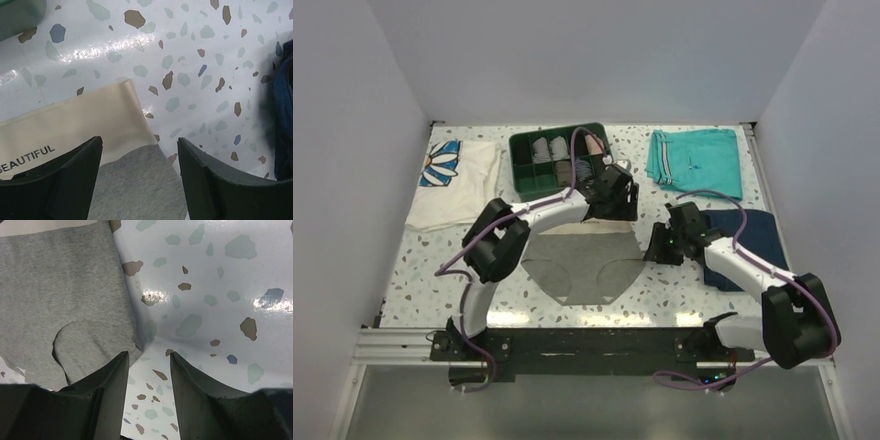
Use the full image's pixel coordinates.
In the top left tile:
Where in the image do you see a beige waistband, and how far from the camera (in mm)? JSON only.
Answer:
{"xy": [73, 123], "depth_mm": 171}

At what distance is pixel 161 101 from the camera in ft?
0.654

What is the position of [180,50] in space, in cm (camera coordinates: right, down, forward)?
(3.4, -6.7, 19.5)

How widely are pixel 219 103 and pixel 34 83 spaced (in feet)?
0.672

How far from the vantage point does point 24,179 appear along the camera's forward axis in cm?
6.4

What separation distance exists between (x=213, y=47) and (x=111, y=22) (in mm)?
120

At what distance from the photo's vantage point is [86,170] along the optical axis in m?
0.110

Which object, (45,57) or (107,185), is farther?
(107,185)

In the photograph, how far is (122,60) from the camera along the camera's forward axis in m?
0.176

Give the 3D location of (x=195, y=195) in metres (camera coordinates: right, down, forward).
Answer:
(0.025, 0.046, 0.097)

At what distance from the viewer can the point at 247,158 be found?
271 mm

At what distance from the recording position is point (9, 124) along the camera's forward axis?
15.3cm

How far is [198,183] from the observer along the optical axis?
9.1 cm

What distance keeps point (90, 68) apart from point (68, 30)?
36 mm

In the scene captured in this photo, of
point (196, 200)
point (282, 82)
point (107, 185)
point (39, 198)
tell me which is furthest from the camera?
point (282, 82)

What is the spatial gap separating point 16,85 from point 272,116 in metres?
0.328

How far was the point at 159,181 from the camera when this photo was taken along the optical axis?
0.721 feet

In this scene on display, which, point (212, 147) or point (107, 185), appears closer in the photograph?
point (107, 185)
